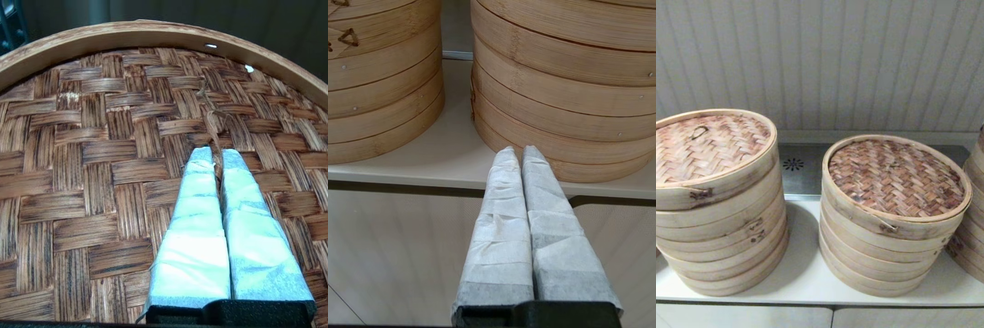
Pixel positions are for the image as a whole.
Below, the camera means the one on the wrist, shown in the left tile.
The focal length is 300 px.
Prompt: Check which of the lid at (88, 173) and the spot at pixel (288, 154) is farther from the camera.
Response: The spot at pixel (288, 154) is the farther one.

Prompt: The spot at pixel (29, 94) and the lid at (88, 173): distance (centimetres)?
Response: The distance is about 6.6 cm.

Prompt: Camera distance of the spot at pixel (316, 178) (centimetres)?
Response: About 15.4 cm.

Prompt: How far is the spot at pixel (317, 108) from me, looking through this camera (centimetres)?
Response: 18.5 cm.

